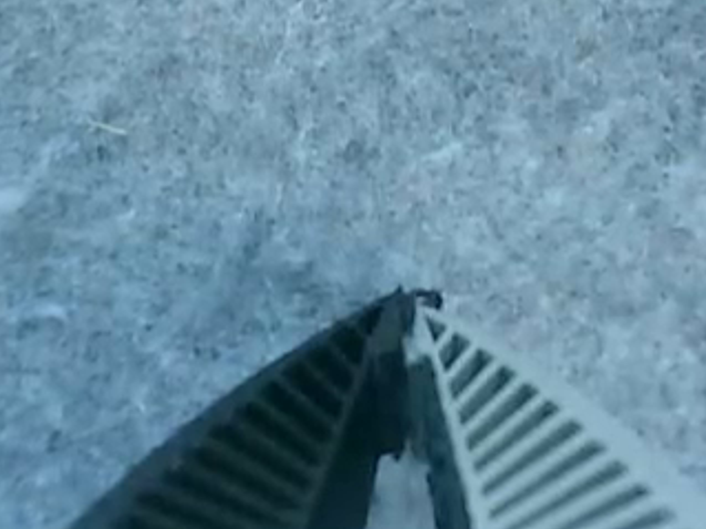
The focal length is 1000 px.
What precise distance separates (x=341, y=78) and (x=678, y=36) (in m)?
0.046

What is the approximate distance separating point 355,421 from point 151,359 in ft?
0.136

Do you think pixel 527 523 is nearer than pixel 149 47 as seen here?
Yes

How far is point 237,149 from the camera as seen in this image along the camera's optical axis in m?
0.141

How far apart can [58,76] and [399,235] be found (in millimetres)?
54

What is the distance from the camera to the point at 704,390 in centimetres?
12.9

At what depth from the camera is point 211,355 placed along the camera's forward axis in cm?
14.1

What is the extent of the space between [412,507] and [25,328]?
0.059 metres

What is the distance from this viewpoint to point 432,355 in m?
0.115

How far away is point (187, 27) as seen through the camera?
142 mm

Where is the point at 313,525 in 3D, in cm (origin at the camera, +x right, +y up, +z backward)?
(-0.4, -2.4, -9.6)

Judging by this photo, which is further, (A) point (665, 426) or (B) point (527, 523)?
(A) point (665, 426)

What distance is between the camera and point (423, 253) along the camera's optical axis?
0.446ft

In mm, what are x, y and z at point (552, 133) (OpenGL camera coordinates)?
(27, 18, -133)

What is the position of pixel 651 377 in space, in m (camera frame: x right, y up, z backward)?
(0.039, -0.015, -0.130)

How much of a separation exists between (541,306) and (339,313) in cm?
2.7

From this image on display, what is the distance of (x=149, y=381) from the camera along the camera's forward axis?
0.467 ft

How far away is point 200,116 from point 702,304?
2.89 inches

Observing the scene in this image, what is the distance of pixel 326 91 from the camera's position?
139mm

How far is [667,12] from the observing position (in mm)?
130

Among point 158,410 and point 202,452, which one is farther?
point 158,410
